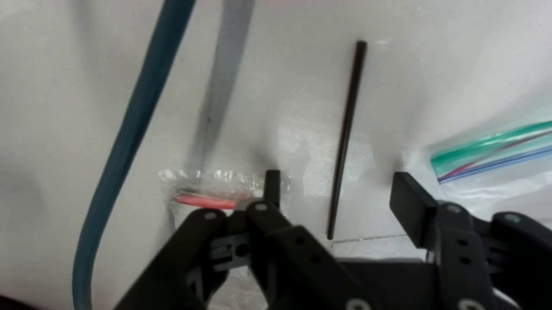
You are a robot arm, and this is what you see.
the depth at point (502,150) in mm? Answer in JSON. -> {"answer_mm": 153}
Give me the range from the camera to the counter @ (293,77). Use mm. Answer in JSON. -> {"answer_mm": 132}
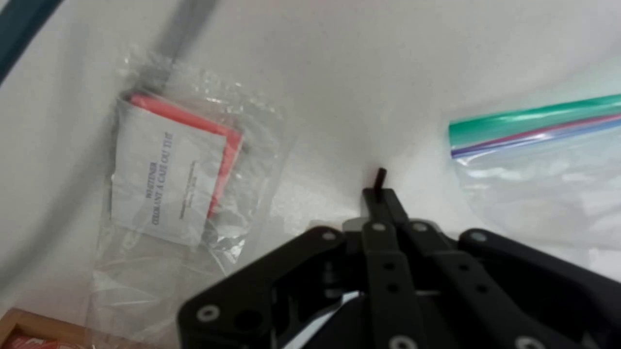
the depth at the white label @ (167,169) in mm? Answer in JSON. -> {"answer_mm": 151}
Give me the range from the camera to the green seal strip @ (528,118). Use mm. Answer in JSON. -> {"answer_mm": 154}
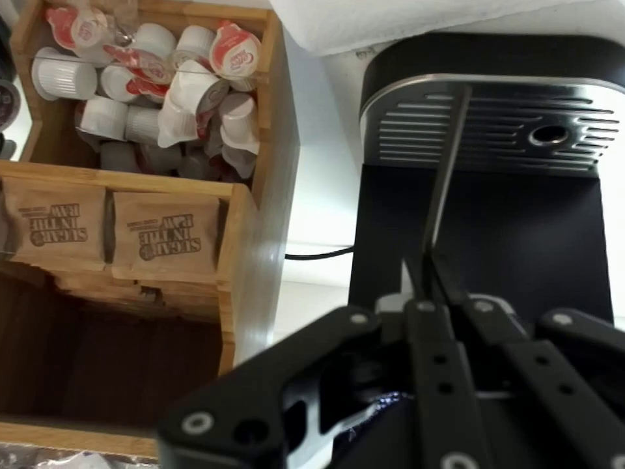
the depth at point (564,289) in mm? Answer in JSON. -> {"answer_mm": 355}
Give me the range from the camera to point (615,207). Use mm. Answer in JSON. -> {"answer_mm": 507}
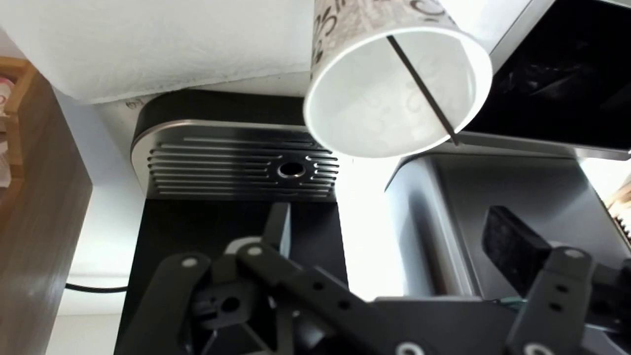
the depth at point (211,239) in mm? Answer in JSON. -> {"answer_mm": 349}
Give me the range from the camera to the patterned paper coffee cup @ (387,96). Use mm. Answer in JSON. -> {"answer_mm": 224}
